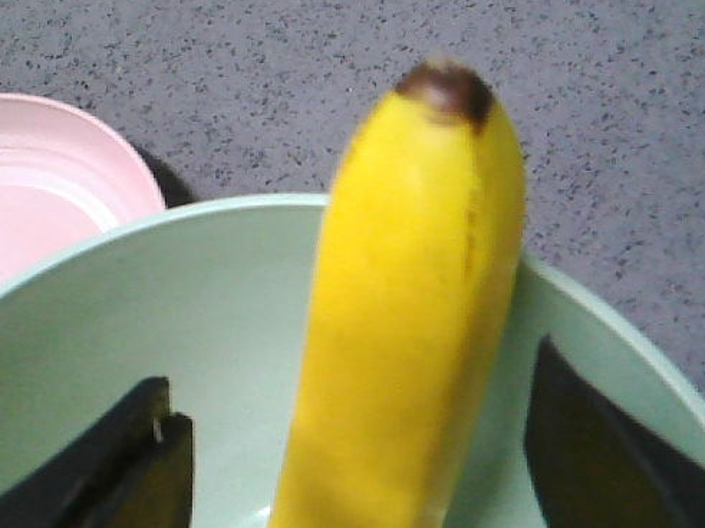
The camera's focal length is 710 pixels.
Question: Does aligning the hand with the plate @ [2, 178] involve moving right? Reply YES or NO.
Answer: NO

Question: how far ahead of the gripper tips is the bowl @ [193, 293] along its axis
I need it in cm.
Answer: The bowl @ [193, 293] is 6.3 cm ahead.

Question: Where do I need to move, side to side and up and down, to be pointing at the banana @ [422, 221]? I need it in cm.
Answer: 1.0 cm right and 3.3 cm up.

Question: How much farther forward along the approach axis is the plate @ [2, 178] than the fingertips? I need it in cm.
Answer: Around 18.7 cm to go.

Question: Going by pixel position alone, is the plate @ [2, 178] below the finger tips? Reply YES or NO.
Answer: NO.

